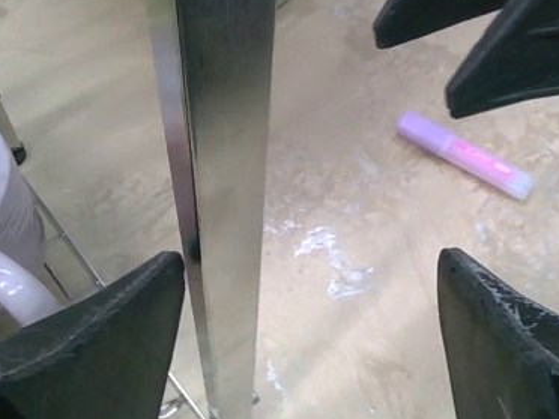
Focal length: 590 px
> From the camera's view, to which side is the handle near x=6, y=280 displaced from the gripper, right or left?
left
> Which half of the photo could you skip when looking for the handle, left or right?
right
